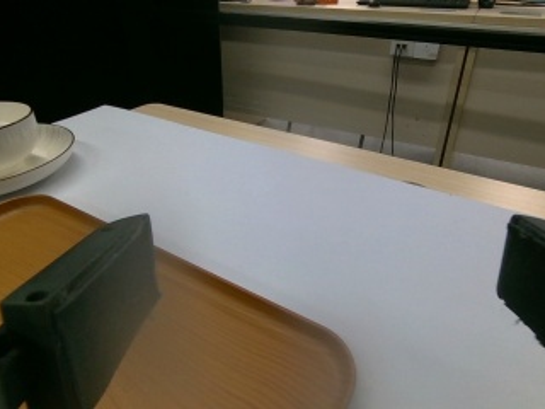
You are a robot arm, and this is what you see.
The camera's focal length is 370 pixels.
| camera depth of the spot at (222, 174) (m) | 0.44 |
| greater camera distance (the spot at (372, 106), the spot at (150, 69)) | spot at (372, 106) |
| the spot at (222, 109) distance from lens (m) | 1.50 |
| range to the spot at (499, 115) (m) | 1.26 |
